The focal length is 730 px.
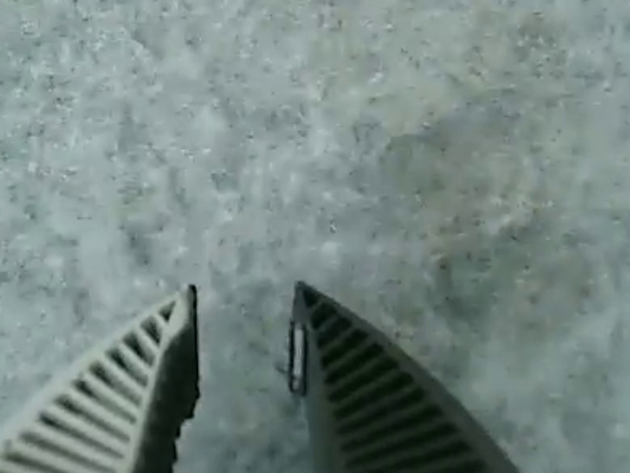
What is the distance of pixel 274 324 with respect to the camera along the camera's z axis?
0.15 m

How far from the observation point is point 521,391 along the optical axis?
0.15 meters

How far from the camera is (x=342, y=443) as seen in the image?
0.10m

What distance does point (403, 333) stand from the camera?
15.5 centimetres

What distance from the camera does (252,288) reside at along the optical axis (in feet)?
0.51

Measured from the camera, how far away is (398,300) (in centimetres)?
15.6

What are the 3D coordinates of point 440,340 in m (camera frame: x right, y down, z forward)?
(0.026, 0.022, 0.155)

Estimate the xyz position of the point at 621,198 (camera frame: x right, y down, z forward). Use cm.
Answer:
(6.9, -0.9, 16.7)

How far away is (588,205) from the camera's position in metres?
0.17

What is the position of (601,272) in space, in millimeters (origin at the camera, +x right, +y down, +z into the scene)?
(62, 8, 161)

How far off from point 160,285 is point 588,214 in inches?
3.77

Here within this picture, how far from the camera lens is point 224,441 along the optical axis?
5.76 inches

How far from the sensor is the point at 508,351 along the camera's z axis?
0.508 ft
